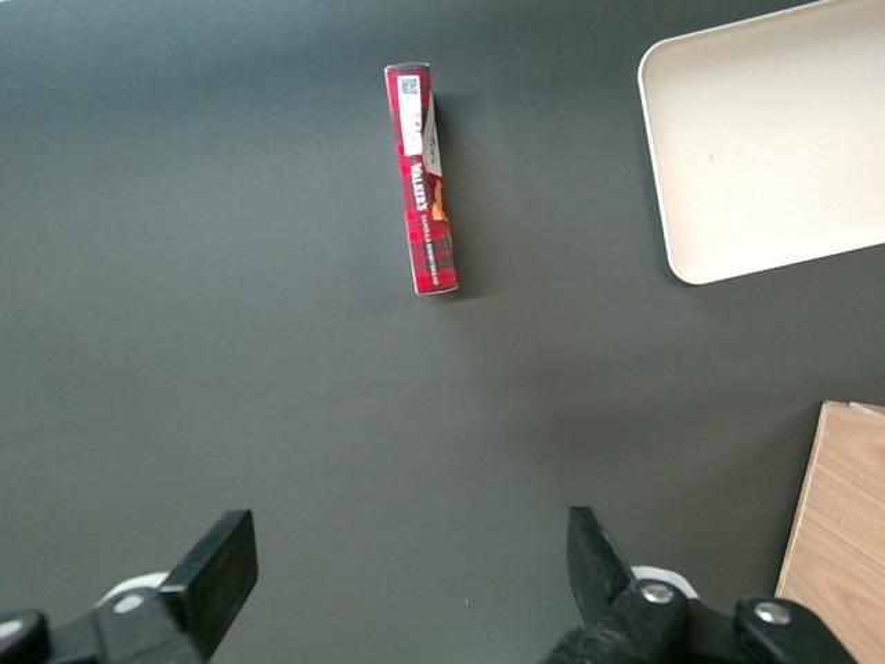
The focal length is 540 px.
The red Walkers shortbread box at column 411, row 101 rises 9.7 cm from the table.
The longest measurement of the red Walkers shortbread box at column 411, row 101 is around 21.8 cm.
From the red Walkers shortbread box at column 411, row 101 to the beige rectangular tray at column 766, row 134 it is 39.5 cm.
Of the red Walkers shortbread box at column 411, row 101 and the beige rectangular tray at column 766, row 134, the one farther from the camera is the beige rectangular tray.
